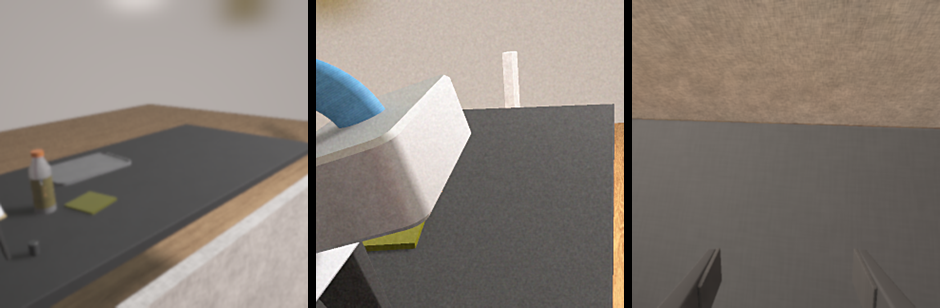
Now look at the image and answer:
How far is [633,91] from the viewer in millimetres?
740

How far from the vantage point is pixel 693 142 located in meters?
0.16

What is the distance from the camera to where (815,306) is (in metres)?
0.13

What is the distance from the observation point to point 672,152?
0.535ft

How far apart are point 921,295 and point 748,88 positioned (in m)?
0.62

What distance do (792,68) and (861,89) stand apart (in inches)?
7.37

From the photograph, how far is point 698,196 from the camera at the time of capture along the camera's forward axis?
0.15 m

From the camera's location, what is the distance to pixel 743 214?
0.15 meters

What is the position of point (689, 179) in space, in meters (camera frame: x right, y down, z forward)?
(-0.063, 0.016, 0.157)

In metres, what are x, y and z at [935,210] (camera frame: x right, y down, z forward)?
(0.081, 0.031, 0.133)

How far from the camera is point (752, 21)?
42.9cm

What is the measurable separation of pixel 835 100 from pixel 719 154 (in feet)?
1.90

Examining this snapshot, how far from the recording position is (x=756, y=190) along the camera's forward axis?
0.15 m

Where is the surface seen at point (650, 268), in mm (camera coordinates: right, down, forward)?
(-81, 69, 145)

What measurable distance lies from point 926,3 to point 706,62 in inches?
17.28

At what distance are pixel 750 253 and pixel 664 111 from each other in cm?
86.8

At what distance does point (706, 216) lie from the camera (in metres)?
0.15
